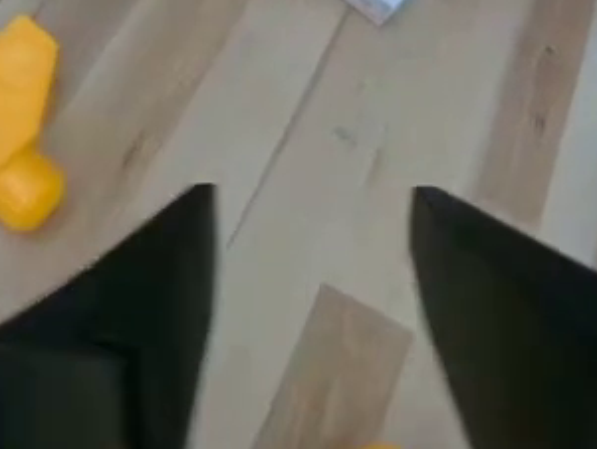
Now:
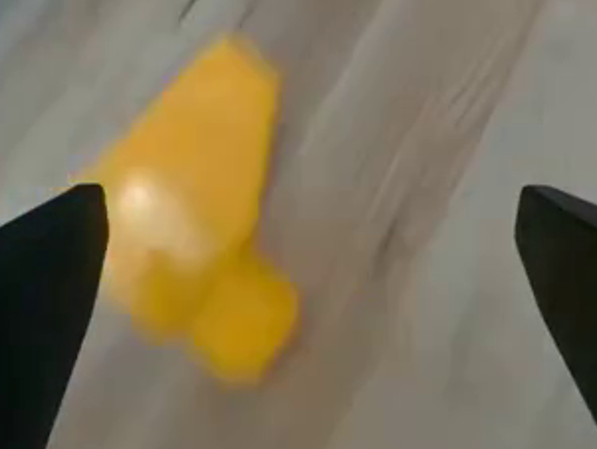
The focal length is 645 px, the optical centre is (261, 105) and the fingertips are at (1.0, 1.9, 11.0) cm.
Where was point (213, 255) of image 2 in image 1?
[7, 150]
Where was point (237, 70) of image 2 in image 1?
[30, 42]
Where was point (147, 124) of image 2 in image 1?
out of view
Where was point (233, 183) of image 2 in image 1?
[23, 108]
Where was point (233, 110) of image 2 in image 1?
[25, 67]
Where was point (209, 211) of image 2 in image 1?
[6, 124]
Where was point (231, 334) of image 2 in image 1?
[15, 199]
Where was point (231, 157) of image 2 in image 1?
[23, 93]
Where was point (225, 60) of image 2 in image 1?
[23, 35]
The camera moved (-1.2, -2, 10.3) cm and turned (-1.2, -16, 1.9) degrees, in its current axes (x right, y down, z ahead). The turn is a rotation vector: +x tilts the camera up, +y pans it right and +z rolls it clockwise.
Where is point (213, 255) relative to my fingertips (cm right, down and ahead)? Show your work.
In image 1: (7, 150)
Lens distortion: small
Without the rotation = (7, 150) rotated by (1.2, 16, -1.9) degrees = (200, 139)
Shift in y = 139 - 255 = -116 px
Pixels from centre = 139 - 105 = 34 px
Depth = (focal length × move down - pixels from centre × move ahead) / shift = (645 × (-2) - 34 × 10.3) / (-116) = (-1290 - 350.2) / (-116) = -1640.2 / (-116) = 14.1 cm
Right of the camera = (x - centre x) × depth / focal length = (213 - 261) × 14.1 / 645 = -1.0 cm
Down from the camera = (y - centre y) × depth / focal length = (255 - 105) × 14.1 / 645 = 3.3 cm
From the fingertips = (right, down, depth) - fingertips = (-1.0, 3.3, 14.1) - (1.0, 1.9, 11.0) = (-2.0, 1.4, 3.1) cm
Between the fingers? no
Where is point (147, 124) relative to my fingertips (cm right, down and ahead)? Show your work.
In image 1: out of view, so can't triangulate
Depth by eye ≈ 14.9 cm
Right of the camera = (x - centre x) × depth / focal length = (147 - 261) × 14.9 / 645 = -2.6 cm
Down from the camera = (y - centre y) × depth / focal length = (124 - 105) × 14.9 / 645 = 0.4 cm
From the fingertips = (right, down, depth) - fingertips = (-2.6, 0.4, 14.9) - (1.0, 1.9, 11.0) = (-3.6, -1.5, 3.9) cm
Between the fingers? no
